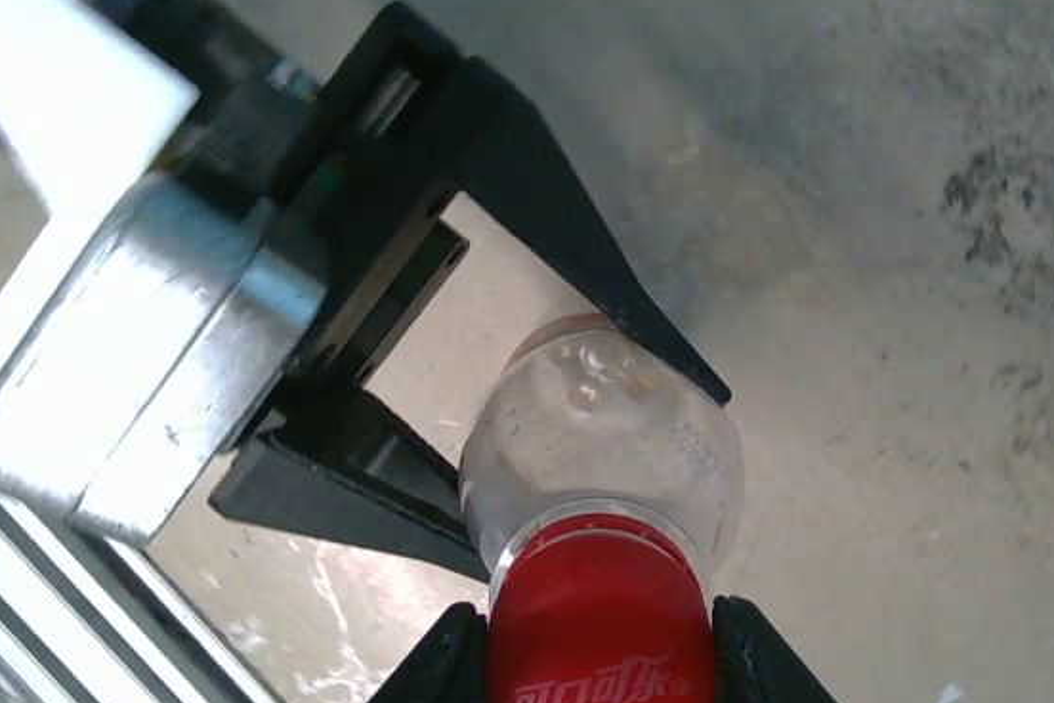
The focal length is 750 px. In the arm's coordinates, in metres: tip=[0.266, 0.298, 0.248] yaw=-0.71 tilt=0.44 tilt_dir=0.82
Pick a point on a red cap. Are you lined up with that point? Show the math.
Red cap: at (600, 677)
Going straight down, the gripper lands at: (603, 640)
Error right in the image ≈ -0.001 m
Error up in the image ≈ -0.002 m
Image right, in the arm's axes = (cos(yaw), sin(yaw)) = (cos(-0.71), sin(-0.71)) = (0.758, -0.652)
Image up, in the arm's axes = (-sin(yaw), cos(yaw)) = (0.652, 0.758)
Move = error right × image right + error up × image up = -0.001 × (0.758, -0.652) + (-0.002) × (0.652, 0.758) = (-0.002, -0.001) m
Target = tip + move = (0.266, 0.298) + (-0.002, -0.001) = (0.264, 0.297) m
Distance to move = √((-0.002)² + (-0.001)²) = 0.002 m
Lined up (within 0.02 m)? 0.002 < 0.02, so yes
